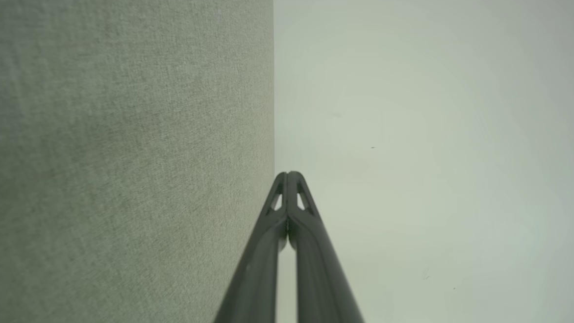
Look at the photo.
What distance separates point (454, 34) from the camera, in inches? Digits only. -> 14.4
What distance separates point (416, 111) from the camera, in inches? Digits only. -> 16.1
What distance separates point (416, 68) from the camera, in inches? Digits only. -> 15.6
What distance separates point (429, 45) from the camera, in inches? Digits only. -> 15.2
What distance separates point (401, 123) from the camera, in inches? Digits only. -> 16.6
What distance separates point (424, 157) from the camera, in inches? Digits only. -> 16.9
